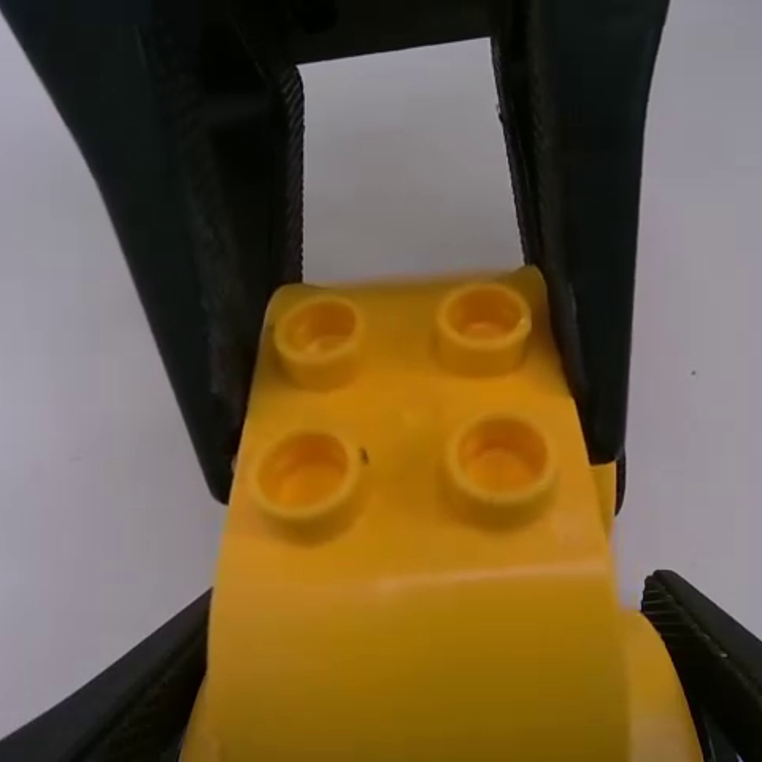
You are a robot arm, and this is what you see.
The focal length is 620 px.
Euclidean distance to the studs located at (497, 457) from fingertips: 4.7 centimetres
